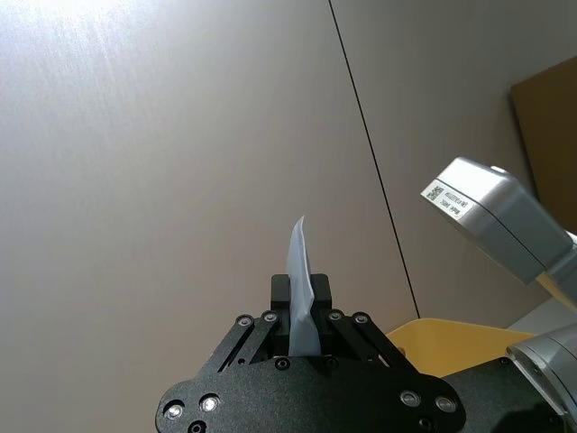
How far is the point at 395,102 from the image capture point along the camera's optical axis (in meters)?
0.673

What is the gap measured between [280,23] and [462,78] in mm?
434

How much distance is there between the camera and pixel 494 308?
74.9cm

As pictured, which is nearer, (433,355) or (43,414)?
(43,414)

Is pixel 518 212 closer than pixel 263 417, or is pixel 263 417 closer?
pixel 263 417

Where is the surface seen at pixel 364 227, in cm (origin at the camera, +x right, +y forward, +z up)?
(13.4, 61.8, -1.7)

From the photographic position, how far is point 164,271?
0.468m

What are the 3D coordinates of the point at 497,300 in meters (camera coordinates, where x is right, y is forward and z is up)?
(0.449, 0.754, -0.178)

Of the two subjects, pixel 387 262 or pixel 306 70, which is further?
pixel 387 262

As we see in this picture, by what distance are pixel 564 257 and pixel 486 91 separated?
0.809 m

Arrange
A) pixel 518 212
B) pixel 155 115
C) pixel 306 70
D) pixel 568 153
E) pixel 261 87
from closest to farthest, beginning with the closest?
pixel 518 212
pixel 155 115
pixel 261 87
pixel 306 70
pixel 568 153

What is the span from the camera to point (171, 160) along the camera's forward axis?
1.591 ft

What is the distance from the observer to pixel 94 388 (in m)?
0.420

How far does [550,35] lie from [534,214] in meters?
1.123

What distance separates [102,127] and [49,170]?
0.267 feet

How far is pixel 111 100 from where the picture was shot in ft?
1.503

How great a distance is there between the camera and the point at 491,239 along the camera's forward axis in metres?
0.124

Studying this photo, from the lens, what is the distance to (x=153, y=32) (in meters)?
0.490

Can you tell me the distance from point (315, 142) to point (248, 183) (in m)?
0.141

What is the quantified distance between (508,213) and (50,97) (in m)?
0.499

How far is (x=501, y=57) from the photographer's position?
83.2 cm

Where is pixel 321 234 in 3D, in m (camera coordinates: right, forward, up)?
(0.055, 0.578, -0.026)

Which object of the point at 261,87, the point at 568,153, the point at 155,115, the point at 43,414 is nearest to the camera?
the point at 43,414
